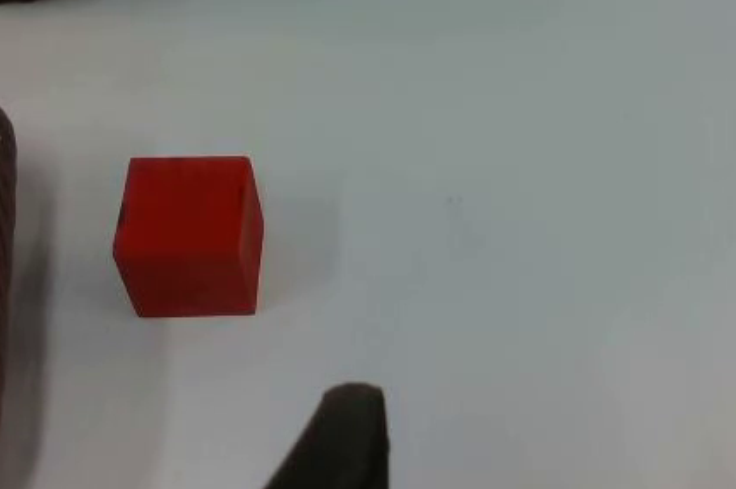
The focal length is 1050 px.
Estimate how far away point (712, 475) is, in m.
0.395
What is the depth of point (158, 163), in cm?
42.8
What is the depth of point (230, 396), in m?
0.419
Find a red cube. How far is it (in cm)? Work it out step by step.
Location: (188, 233)
Edge pixels: (188, 156), (188, 316)
Span in pixels = 316 - 156 = 160 px
Physical span: about 6.6 cm
Distance from the camera = focal length * physical span / span in pixels = 1050 * 6.6 / 160 = 43.3 cm
